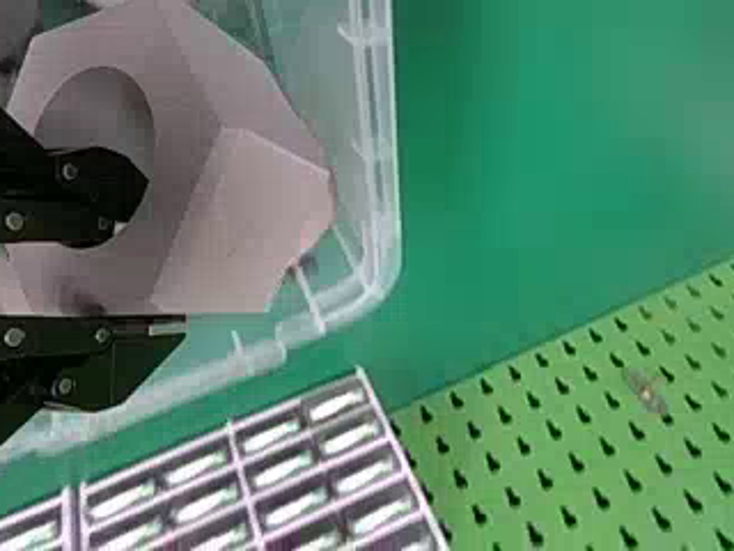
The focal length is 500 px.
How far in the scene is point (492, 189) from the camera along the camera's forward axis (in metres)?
0.475

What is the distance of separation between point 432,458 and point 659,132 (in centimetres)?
48.5

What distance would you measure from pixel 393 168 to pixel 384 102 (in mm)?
32

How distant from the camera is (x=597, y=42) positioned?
0.402m

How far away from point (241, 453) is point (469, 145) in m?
0.397

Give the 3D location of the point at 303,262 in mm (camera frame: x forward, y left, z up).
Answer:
(296, 37, 7)

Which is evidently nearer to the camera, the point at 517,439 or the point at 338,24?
the point at 338,24

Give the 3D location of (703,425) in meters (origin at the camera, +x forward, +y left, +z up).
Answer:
(0.659, -0.464, -0.208)

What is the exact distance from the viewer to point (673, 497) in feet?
1.988

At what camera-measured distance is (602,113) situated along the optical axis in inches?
18.20

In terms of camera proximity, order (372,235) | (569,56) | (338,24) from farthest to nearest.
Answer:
(569,56) → (372,235) → (338,24)

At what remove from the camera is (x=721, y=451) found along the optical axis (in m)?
0.635

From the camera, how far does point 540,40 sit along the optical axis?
0.379 metres

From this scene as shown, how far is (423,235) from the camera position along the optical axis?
0.481m

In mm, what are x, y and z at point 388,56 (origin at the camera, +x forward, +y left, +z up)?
(174, -8, 77)

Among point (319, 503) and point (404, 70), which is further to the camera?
point (319, 503)

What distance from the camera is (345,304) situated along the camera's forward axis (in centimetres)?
27.3

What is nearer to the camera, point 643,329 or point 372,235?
point 372,235

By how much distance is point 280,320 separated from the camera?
0.278 metres

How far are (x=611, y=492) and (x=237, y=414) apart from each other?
18.86 inches

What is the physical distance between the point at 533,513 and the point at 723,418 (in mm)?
307

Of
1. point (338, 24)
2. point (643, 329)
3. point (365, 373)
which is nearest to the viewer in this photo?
point (338, 24)

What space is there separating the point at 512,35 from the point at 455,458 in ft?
1.714
